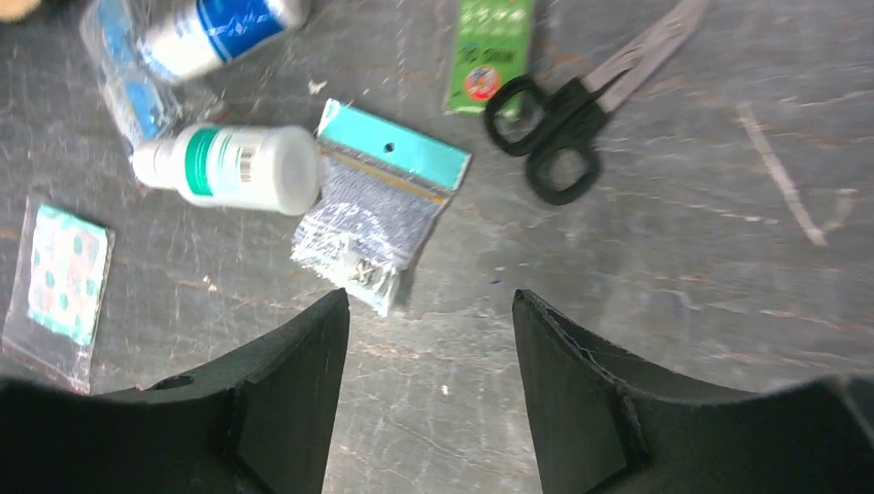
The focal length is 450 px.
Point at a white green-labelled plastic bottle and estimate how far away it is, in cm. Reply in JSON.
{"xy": [235, 167], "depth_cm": 21.7}
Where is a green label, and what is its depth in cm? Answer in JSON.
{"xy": [201, 141], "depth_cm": 22.5}
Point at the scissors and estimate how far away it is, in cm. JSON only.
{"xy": [580, 107], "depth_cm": 19.5}
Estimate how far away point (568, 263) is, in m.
0.220
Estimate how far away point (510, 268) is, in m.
0.228
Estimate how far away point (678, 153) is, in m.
0.200
